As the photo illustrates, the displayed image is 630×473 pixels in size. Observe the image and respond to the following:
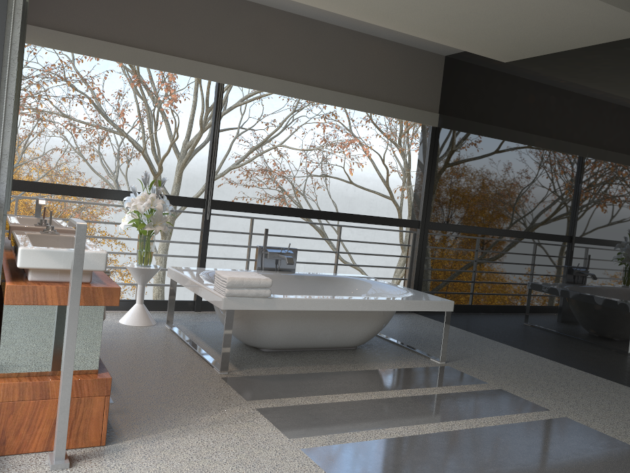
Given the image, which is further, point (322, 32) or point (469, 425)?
point (322, 32)

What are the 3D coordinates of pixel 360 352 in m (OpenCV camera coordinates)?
(0.37, 0.94, 4.88)

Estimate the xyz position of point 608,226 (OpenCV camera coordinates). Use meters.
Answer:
(2.42, -0.08, 4.94)

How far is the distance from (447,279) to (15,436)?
16.1 feet

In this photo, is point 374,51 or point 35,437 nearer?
point 35,437

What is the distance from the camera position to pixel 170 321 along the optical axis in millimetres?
5042

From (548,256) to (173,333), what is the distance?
11.0ft

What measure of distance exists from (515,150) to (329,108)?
3.08 metres

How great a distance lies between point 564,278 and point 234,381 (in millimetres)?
3140

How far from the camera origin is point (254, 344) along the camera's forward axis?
451 centimetres

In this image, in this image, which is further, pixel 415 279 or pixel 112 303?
pixel 415 279

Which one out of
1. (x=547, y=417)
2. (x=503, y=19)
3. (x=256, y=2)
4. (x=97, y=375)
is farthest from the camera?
(x=256, y=2)

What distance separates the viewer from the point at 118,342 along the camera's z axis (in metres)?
4.39

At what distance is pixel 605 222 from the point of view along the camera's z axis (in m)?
4.97

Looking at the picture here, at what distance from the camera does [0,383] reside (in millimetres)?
2440

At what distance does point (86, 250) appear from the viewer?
2.60m

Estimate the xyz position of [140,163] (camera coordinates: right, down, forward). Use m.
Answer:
(-2.00, -0.84, 6.89)

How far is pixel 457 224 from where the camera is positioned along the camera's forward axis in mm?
6509

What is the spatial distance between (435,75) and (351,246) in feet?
8.61

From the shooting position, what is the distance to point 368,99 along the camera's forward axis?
6402mm

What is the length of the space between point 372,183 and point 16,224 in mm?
5760

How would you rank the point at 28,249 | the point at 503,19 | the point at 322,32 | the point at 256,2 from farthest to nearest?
the point at 322,32 > the point at 256,2 > the point at 503,19 > the point at 28,249

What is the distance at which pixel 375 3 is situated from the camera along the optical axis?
4.71m
